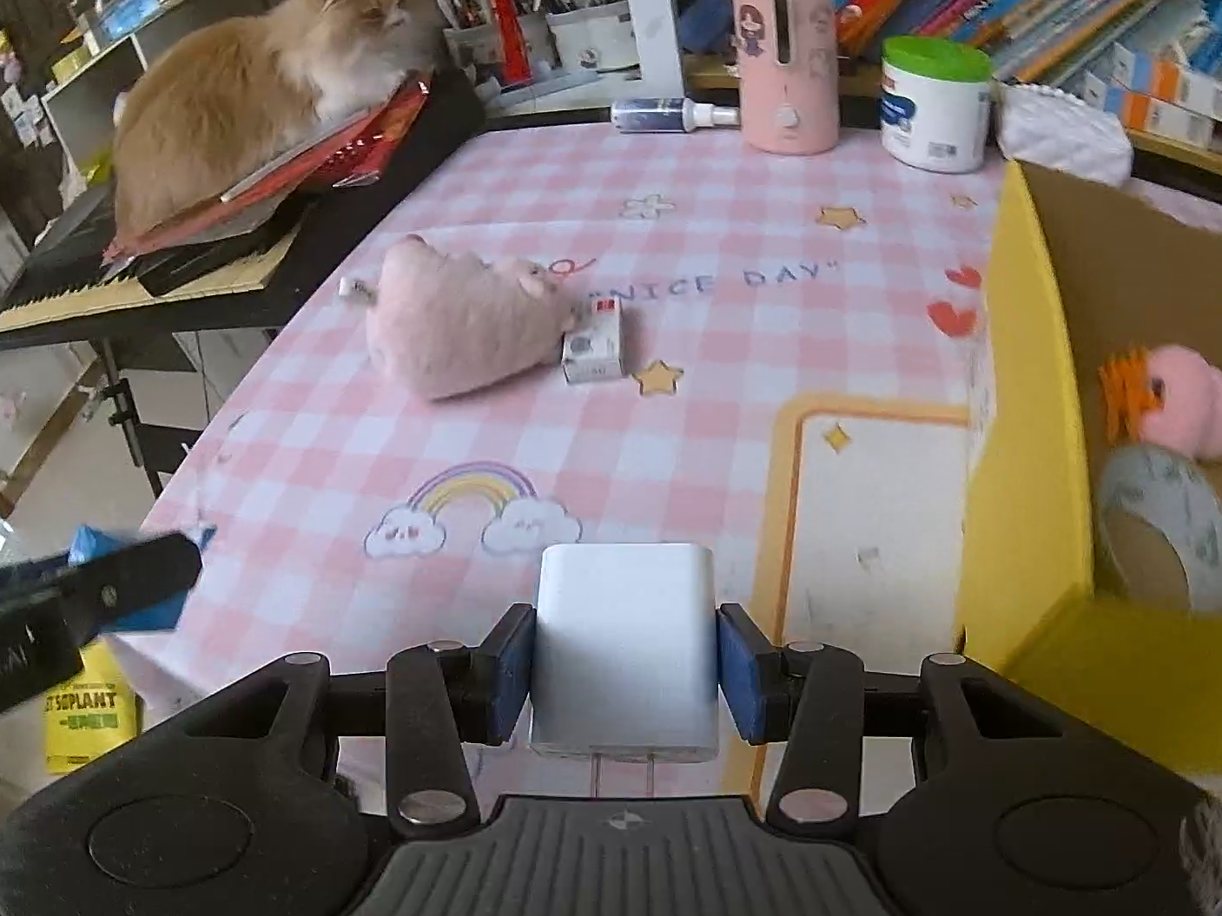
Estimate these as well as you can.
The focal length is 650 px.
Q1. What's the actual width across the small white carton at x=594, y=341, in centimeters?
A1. Maybe 3.2 centimeters.

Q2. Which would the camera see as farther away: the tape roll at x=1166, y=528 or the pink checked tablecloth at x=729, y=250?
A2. The pink checked tablecloth is farther.

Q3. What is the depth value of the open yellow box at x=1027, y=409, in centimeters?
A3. About 17.4 centimeters from the camera.

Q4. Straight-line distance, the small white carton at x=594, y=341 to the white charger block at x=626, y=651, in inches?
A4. 9.0 inches

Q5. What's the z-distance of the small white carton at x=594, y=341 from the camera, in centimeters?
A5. About 33.4 centimeters.

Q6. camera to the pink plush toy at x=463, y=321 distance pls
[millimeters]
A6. That's 301 millimeters.

